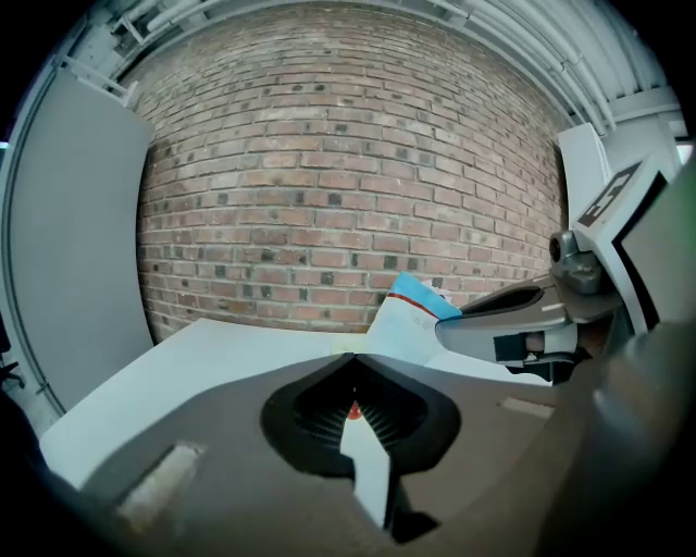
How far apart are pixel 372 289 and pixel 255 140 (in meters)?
0.597

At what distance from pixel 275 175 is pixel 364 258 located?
0.359 m

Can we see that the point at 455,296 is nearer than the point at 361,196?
No

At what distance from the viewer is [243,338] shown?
0.393 metres

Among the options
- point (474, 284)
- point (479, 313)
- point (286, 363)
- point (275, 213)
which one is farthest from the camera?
point (474, 284)

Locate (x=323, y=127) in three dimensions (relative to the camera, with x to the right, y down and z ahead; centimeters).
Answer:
(-8.1, -44.4, 39.0)

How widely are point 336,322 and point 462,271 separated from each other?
470 mm

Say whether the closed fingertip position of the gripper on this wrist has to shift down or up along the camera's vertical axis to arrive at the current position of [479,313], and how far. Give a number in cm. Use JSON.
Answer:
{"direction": "up", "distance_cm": 2.4}

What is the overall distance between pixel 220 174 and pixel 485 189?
91.3cm

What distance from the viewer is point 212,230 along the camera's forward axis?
41.8cm

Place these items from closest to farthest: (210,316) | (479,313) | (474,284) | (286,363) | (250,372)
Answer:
(479,313) → (250,372) → (286,363) → (210,316) → (474,284)

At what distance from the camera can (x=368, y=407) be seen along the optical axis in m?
0.083

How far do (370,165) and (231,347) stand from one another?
628 millimetres

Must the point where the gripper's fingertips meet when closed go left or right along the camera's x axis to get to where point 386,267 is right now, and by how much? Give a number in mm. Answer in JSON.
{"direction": "right", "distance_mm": 101}

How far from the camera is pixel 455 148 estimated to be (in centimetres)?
42.8

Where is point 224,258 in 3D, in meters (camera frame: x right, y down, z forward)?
(-0.395, -0.054, 0.439)

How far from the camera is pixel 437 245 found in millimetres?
489

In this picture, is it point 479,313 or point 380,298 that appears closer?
point 479,313

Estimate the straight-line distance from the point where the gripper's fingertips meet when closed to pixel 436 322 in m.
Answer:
0.075

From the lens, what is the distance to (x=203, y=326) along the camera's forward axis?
40.1 cm

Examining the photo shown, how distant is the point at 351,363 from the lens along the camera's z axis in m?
0.098

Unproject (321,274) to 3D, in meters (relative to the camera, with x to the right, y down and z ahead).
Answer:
(-0.086, -0.003, 0.476)

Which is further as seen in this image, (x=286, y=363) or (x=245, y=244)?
(x=245, y=244)

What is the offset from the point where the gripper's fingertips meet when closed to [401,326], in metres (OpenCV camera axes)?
(0.041, -0.004, 0.039)

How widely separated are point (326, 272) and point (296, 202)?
0.721ft

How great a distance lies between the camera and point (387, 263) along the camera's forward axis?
48.7cm

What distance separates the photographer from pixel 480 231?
19.38 inches
